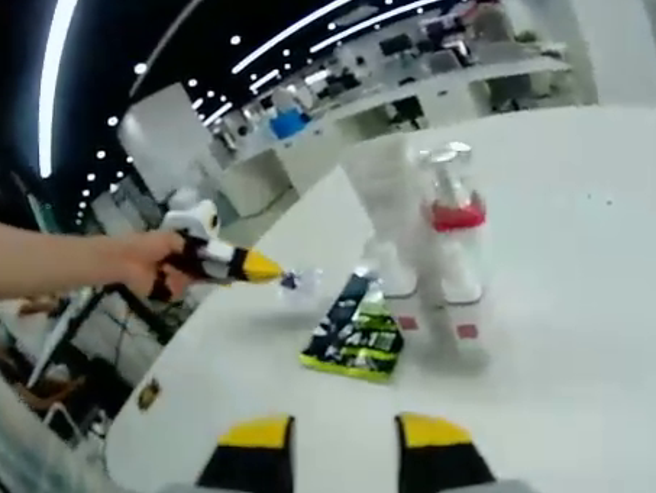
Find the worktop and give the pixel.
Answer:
[635,299]

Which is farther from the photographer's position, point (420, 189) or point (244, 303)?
point (244, 303)

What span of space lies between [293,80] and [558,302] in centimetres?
567.2

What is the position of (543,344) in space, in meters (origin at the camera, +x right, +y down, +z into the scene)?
(0.180, 0.077, 0.196)

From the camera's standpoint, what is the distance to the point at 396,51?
4415 millimetres

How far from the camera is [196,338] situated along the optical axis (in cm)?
48.3

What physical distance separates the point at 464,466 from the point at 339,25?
5.90 meters

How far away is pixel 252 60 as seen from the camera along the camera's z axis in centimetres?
447.2

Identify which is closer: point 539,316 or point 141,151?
point 539,316

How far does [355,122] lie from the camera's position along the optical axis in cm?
268.7

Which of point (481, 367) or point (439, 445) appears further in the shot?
point (481, 367)

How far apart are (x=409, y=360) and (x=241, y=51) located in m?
5.47

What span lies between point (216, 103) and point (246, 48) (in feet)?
3.62

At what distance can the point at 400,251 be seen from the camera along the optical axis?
0.21 meters

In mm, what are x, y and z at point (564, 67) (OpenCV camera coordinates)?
(1553, -1301, 1319)

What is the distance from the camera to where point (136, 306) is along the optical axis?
733mm

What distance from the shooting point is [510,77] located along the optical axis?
2.17m

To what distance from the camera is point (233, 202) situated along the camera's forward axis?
3.65 metres
